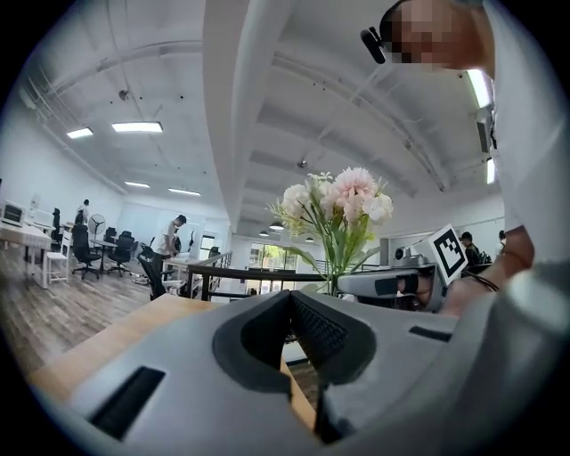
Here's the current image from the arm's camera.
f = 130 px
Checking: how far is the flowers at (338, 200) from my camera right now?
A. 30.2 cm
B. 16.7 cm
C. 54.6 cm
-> B. 16.7 cm
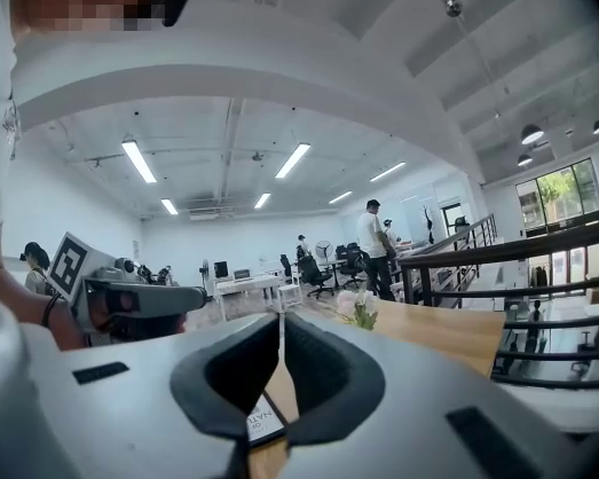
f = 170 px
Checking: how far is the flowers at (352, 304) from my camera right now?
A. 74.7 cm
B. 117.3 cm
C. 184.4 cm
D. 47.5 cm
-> D. 47.5 cm
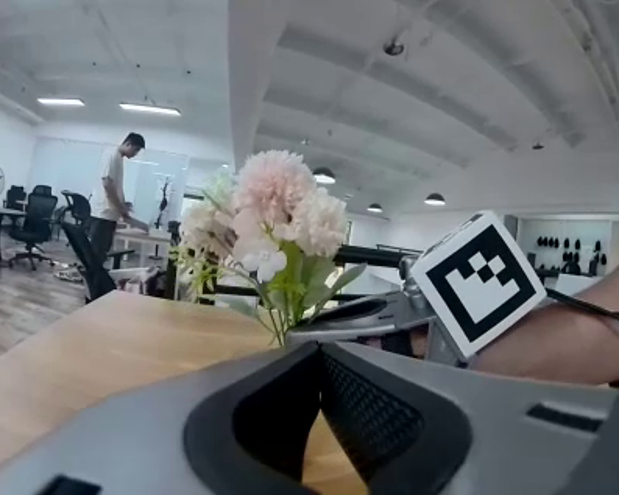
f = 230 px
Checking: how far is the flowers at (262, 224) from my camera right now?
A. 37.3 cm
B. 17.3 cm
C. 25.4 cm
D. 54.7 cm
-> B. 17.3 cm
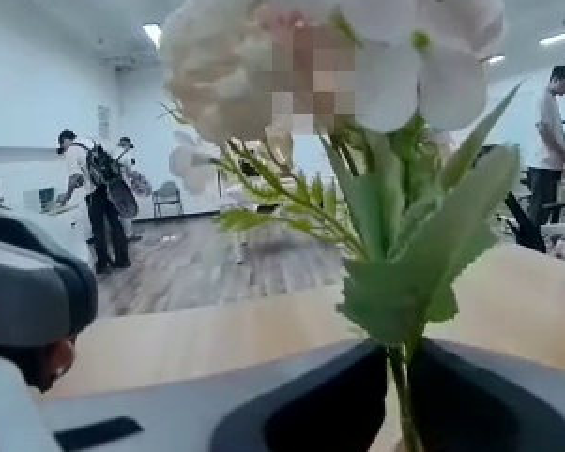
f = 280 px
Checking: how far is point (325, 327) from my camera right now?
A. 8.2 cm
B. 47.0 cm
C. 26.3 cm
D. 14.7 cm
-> B. 47.0 cm
